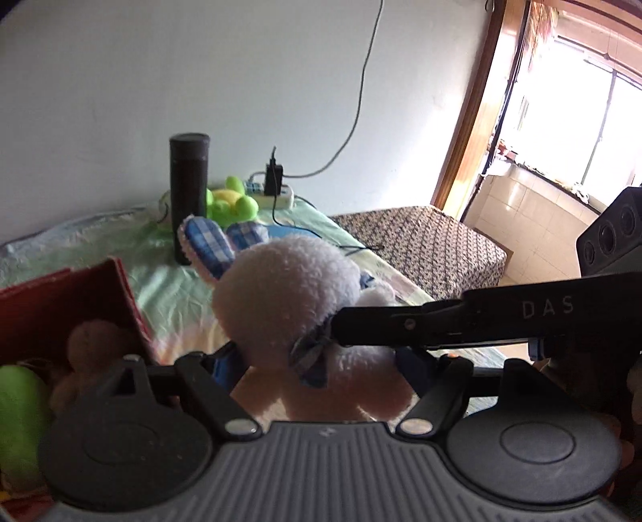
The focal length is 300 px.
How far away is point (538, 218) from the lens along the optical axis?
215.9cm

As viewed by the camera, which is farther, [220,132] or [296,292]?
[220,132]

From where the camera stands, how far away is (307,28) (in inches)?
22.88

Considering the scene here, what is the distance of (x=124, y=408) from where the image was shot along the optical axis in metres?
0.057

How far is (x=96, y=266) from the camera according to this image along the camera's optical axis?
0.720 feet

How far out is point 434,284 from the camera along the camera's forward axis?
82.7 cm

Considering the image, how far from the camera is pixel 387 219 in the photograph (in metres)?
1.141

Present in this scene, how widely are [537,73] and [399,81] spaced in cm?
172.3

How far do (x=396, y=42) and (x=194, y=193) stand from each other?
0.841m

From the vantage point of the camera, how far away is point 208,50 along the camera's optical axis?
0.479 metres

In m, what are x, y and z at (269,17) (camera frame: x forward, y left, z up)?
(0.505, 0.145, 0.584)

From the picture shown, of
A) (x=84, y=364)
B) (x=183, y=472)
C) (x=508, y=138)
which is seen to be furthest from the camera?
(x=508, y=138)

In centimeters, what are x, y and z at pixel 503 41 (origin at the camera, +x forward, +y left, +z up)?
(101.6, -89.0, 116.3)

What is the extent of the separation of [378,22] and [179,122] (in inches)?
25.90

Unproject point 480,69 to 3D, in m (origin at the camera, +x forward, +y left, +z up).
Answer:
(1.090, -0.730, 0.967)

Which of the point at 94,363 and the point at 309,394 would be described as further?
the point at 94,363

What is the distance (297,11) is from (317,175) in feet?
1.673

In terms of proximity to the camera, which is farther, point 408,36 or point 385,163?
point 385,163

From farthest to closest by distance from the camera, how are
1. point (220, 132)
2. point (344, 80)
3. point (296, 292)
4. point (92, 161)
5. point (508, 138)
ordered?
point (508, 138)
point (344, 80)
point (220, 132)
point (92, 161)
point (296, 292)

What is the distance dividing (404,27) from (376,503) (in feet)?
3.693

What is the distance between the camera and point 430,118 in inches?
43.36

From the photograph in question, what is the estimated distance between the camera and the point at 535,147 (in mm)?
1874

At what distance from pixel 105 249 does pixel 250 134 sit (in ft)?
1.456
